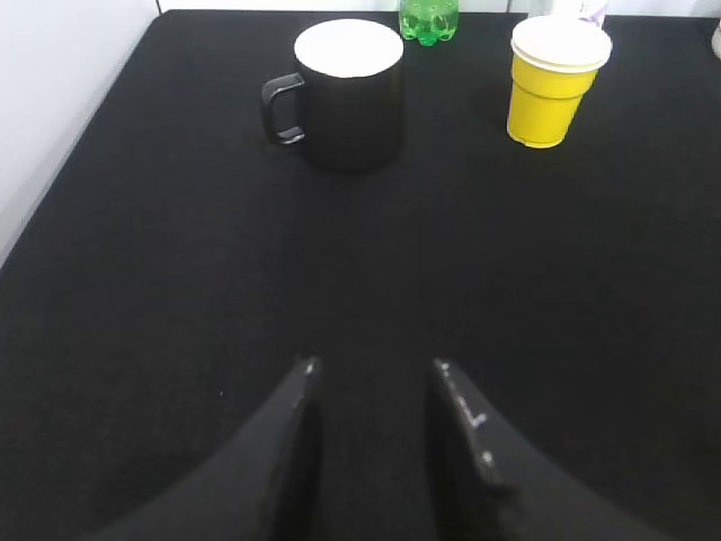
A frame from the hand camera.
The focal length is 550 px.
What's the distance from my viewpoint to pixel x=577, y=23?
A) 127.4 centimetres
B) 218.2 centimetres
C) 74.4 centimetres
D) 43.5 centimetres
D)
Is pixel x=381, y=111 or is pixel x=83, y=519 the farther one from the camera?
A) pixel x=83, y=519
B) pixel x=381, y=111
B)
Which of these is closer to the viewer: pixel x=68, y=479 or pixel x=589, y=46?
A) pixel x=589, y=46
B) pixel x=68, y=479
B)
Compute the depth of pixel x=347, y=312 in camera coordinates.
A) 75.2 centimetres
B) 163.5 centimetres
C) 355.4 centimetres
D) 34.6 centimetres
D)
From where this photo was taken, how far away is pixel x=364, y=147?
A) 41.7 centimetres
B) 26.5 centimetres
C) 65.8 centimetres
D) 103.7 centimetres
A)
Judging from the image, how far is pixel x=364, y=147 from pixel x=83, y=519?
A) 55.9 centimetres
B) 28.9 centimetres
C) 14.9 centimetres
B)
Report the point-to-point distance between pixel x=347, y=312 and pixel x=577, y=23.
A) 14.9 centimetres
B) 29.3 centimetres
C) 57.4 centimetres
B)
